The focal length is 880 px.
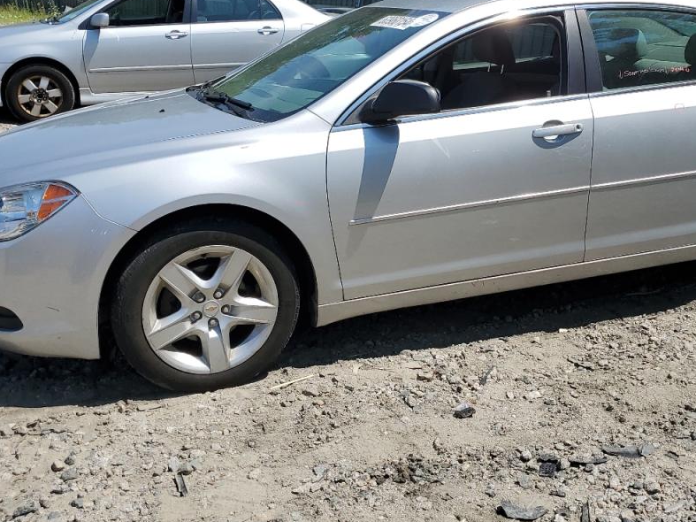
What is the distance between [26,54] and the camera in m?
9.61

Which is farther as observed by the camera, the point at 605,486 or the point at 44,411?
the point at 44,411

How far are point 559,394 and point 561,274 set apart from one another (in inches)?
28.4

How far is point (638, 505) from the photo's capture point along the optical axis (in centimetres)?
290

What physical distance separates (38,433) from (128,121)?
4.80 feet

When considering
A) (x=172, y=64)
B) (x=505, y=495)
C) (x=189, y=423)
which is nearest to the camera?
(x=505, y=495)

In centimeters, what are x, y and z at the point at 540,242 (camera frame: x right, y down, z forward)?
(90, -8, 408)

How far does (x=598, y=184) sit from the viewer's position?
406cm

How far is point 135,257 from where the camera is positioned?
3568mm

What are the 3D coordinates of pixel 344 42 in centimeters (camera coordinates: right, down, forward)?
(-2, -110, 439)

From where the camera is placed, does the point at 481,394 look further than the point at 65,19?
No

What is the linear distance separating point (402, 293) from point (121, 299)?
120cm

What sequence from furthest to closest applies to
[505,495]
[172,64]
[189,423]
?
[172,64]
[189,423]
[505,495]

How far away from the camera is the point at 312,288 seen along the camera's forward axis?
3.85m

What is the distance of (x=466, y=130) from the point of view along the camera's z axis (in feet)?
12.7

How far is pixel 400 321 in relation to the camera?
448 centimetres

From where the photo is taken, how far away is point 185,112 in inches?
166

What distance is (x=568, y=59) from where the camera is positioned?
13.5 ft

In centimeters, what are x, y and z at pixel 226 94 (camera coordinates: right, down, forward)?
(-61, -84, 445)

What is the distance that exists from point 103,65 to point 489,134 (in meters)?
6.80

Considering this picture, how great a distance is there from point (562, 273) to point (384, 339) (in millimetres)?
914

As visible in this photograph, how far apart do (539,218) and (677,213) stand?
0.79 m

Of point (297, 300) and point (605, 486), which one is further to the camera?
point (297, 300)
